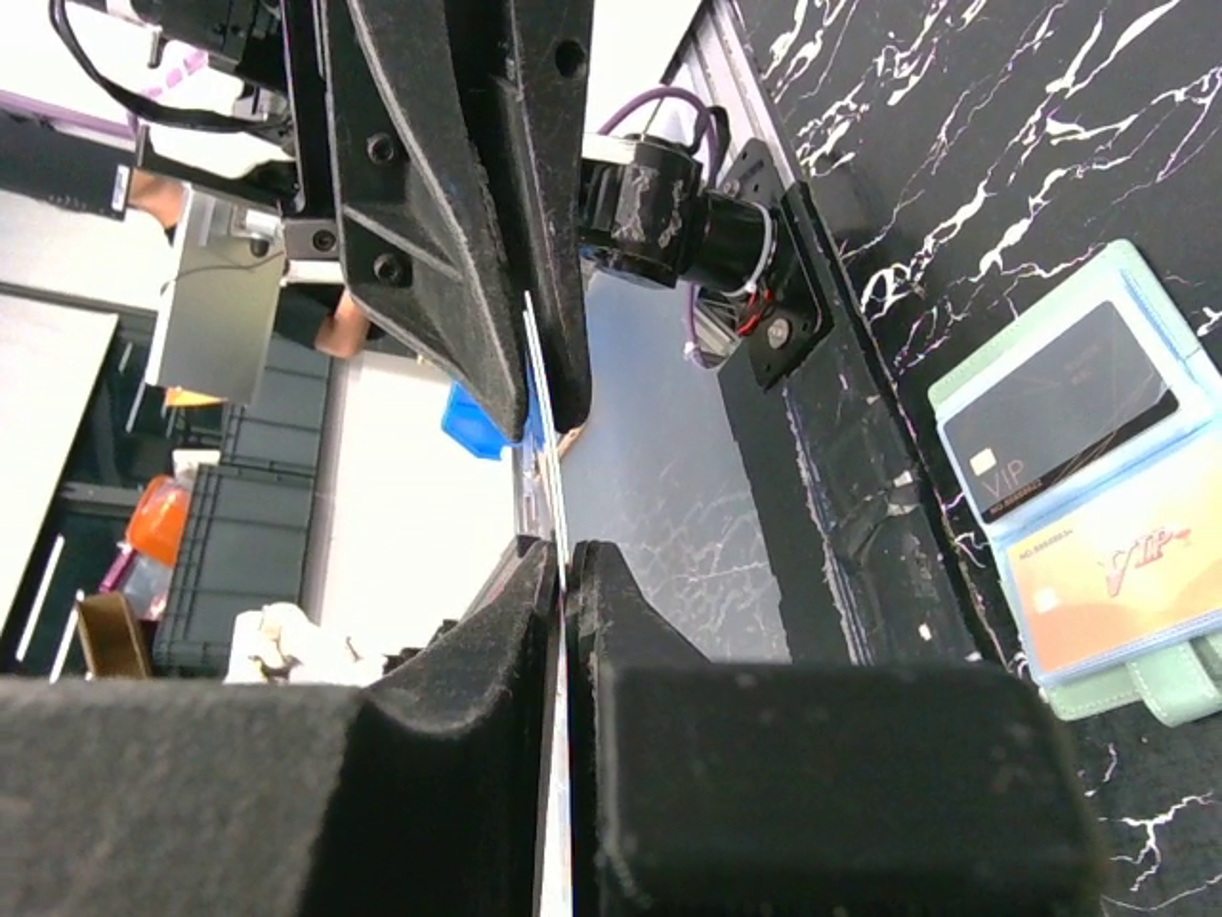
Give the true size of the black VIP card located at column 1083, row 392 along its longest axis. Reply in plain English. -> Probably 8.2 cm.
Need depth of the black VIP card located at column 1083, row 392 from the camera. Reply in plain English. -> It's about 28.6 cm away.
